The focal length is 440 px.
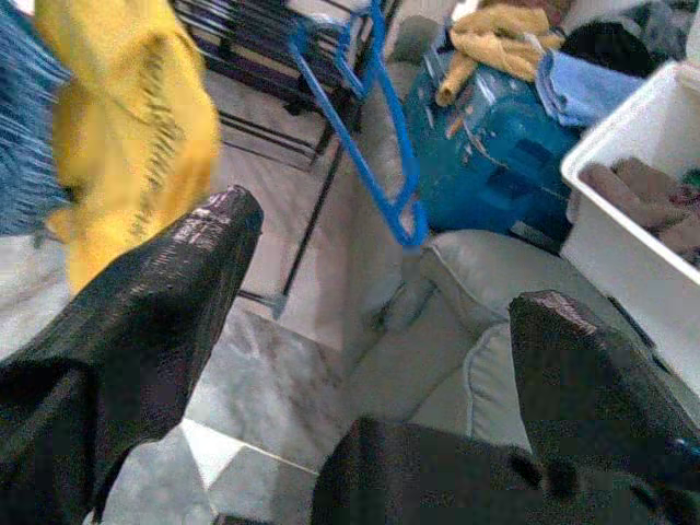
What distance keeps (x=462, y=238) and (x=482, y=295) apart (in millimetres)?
127

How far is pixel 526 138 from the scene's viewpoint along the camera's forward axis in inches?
25.72

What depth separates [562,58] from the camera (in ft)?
2.433

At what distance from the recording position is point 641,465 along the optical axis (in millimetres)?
63

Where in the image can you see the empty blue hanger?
(371,120)

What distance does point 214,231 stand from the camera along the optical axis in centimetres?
7.6

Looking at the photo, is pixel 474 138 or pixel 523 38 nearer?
pixel 474 138

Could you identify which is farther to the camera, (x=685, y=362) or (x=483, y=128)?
(x=483, y=128)

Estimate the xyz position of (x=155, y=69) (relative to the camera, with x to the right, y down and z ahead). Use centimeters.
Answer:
(-13.8, -13.4, 31.5)

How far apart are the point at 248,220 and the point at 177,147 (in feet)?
0.888

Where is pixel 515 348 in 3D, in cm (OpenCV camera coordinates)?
(3.7, 2.0, 9.8)

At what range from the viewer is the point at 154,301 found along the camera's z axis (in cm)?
6.0

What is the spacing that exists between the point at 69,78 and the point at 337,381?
755mm

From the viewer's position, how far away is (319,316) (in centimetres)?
105.8

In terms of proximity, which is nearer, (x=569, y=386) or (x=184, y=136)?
(x=569, y=386)

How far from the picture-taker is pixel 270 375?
0.915 m

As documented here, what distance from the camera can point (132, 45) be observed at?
305 mm

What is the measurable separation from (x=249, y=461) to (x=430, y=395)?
0.371 m
